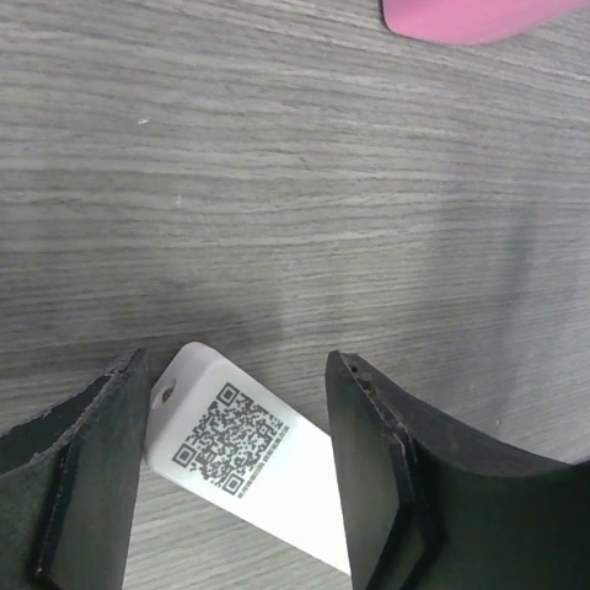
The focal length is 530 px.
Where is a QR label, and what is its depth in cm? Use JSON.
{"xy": [234, 439], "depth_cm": 14.8}
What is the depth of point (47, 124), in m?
0.13
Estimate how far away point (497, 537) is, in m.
0.05
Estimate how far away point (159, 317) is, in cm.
15.2
